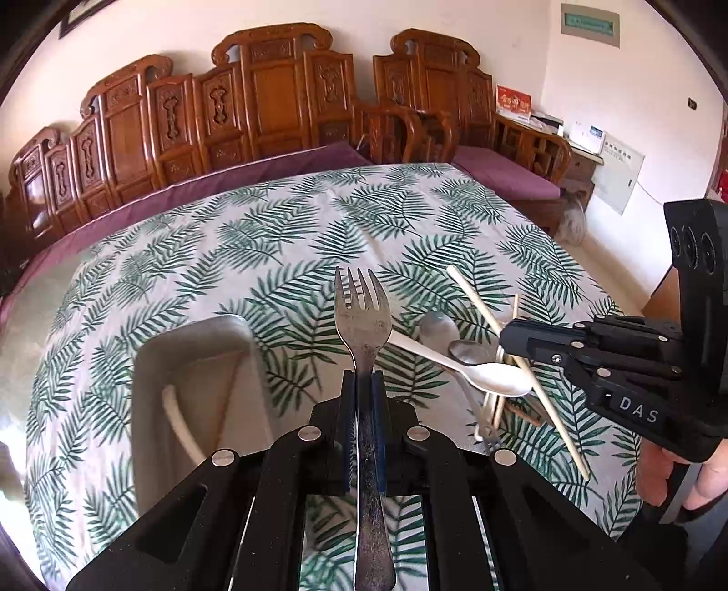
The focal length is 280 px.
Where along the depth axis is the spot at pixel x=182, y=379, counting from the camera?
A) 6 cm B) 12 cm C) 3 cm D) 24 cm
D
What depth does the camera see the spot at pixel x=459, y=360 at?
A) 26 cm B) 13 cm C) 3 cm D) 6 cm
A
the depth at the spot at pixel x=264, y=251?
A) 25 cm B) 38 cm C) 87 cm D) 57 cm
B
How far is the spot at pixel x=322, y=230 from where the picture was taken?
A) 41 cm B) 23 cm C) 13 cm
A
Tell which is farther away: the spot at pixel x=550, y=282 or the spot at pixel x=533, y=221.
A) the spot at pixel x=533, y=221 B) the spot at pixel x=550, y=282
A
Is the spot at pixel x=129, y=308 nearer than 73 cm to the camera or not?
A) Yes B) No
A
